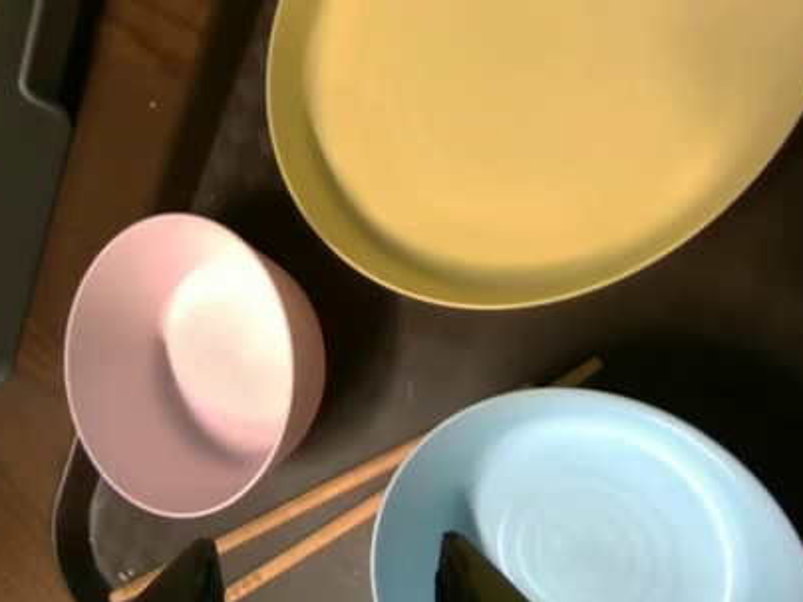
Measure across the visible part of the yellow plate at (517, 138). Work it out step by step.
True size ≈ 17.0 cm
Opposite edges: (277, 153), (774, 153)
Size in pixels = 774 - 277 = 497 px
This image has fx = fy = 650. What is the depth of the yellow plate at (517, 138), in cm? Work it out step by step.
Distance = focal length × true size / size in pixels = 650 × 17.0 / 497 = 22.2 cm
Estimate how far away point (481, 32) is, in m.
0.236
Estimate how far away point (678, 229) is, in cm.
19.8
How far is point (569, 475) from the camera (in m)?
0.221
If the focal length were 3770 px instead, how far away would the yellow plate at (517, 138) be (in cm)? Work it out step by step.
Distance = focal length × true size / size in pixels = 3770 × 17.0 / 497 = 129.0 cm
